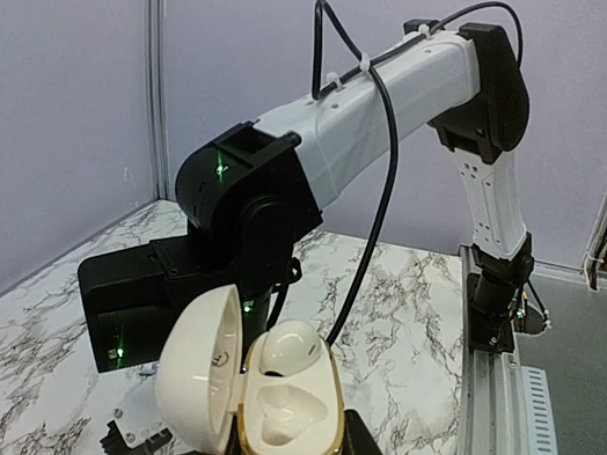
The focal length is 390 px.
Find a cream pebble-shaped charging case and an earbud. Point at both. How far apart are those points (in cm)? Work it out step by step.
Cream pebble-shaped charging case: at (290, 416), depth ≈ 7.8 cm
Earbud: at (293, 346), depth ≈ 9.4 cm
Difference in the image plane ≈ 1.1 cm
Depth difference = 9.4 - 7.8 = 1.6 cm
Total distance = sqrt(difference in the image plane^2 + depth difference^2) = sqrt(1.1^2 + 1.6^2) = 1.9 cm
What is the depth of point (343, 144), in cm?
22.9
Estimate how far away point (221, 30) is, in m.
0.76
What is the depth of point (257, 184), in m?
0.20
